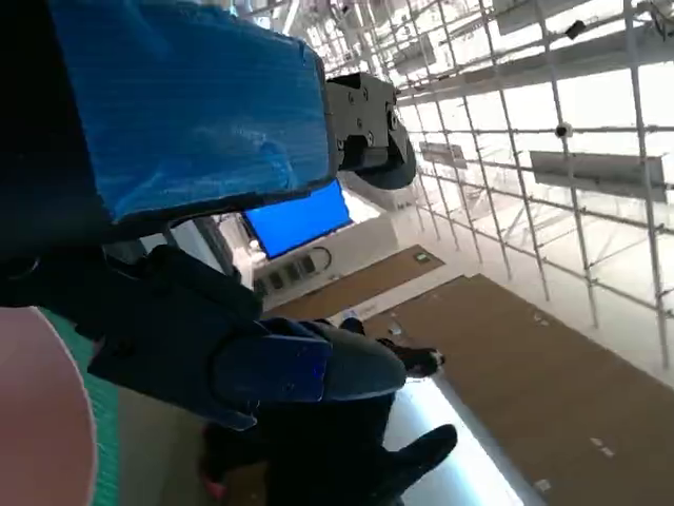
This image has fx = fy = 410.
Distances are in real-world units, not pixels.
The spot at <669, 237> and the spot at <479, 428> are 1.63 metres apart.
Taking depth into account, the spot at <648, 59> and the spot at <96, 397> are 2.72 metres apart.
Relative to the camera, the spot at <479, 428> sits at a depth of 2.33 metres.
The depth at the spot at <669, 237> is 2.48 metres.
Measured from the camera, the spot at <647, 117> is 2.28 metres away.
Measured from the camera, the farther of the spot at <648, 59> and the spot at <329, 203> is the spot at <648, 59>.
